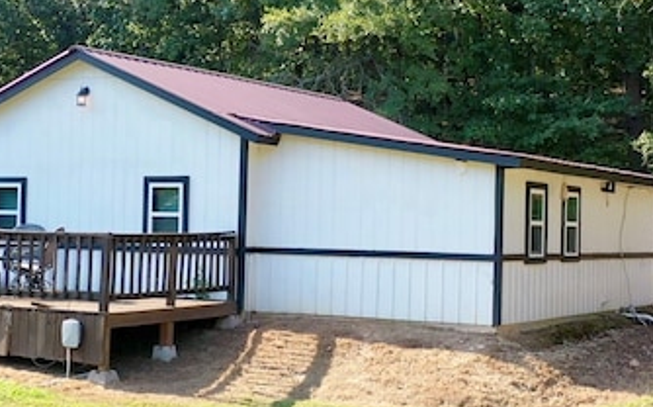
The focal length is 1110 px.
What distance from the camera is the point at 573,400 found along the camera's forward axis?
1131cm

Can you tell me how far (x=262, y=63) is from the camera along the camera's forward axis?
101 ft

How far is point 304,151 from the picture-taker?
1415 centimetres

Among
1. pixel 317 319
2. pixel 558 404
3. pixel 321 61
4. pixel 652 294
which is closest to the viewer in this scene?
pixel 558 404

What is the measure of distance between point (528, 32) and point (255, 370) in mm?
17503

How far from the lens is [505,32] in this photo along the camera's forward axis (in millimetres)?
29268

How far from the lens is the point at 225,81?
17.7 metres

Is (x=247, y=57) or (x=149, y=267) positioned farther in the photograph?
(x=247, y=57)

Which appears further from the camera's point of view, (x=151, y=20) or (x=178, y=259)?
(x=151, y=20)

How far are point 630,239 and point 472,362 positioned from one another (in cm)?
617

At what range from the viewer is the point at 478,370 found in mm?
11765

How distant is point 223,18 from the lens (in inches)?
1236

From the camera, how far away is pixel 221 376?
39.3ft

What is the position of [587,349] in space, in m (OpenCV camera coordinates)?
(3.22, 1.79, 13.61)

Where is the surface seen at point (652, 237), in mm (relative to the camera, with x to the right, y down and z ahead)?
(5289, 555, 17920)

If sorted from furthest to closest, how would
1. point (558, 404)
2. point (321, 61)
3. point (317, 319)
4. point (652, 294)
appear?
point (321, 61) → point (652, 294) → point (317, 319) → point (558, 404)

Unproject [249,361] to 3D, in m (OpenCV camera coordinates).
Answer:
(-0.87, 1.77, 12.52)

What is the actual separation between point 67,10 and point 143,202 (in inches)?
969

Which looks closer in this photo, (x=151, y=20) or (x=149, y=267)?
(x=149, y=267)

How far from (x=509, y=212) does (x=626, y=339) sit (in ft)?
10.3

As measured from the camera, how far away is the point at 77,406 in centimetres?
1018

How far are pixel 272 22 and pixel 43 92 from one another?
12845mm

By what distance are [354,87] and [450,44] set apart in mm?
2989
